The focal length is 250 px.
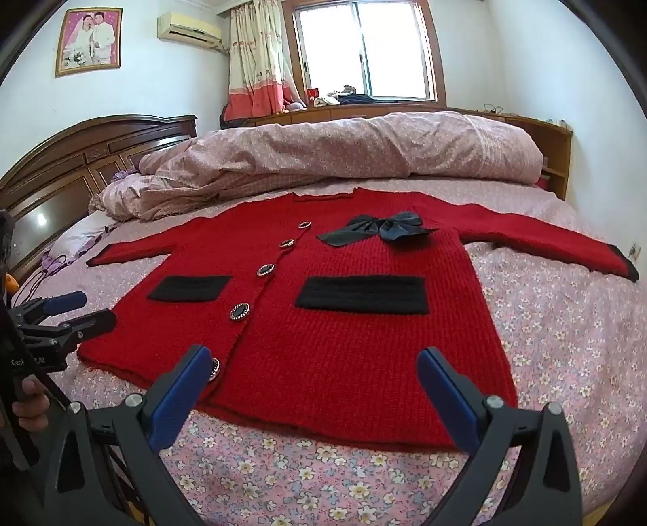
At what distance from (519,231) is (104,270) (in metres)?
0.782

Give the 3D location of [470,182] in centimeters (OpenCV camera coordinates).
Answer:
(40.9, -24.5, 51.6)

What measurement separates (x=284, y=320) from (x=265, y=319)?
19 mm

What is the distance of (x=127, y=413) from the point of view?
0.052 metres

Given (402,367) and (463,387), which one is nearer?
(463,387)

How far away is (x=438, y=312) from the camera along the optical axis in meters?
0.187

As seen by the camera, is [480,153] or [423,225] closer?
[423,225]

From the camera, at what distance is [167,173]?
25.59 inches

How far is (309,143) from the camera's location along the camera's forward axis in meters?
0.543

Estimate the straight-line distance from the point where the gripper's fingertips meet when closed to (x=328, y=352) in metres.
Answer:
0.052

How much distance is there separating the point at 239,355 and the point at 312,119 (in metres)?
2.418

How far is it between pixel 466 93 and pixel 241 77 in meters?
2.422

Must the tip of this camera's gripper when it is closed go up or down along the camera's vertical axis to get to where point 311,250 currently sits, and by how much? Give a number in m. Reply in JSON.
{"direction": "up", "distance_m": 0.069}

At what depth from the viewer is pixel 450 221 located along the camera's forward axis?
322 millimetres

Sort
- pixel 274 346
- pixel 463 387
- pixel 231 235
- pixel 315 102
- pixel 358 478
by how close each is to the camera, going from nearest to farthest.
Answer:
1. pixel 463 387
2. pixel 358 478
3. pixel 274 346
4. pixel 231 235
5. pixel 315 102

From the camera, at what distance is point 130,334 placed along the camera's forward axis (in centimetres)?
22.1

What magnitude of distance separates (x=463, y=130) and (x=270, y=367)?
75.9 cm

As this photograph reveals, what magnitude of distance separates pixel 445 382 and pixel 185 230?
1.773ft

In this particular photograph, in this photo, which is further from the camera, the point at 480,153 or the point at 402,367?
the point at 480,153

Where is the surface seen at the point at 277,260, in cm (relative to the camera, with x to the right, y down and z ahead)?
(-4.3, -1.9, 30.3)

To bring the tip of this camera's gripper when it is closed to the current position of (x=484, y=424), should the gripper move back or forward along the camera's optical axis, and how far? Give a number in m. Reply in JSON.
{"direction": "back", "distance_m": 0.077}

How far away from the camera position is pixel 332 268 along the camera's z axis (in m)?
0.266

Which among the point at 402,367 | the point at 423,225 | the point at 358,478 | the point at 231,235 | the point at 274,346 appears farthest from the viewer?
the point at 231,235

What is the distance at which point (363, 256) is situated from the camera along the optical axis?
278 millimetres

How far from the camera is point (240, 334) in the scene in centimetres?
20.3

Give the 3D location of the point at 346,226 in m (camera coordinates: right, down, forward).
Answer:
(0.052, -0.076, 0.372)

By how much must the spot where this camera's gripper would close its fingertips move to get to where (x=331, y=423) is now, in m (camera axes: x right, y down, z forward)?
(0.011, 0.054, 0.004)
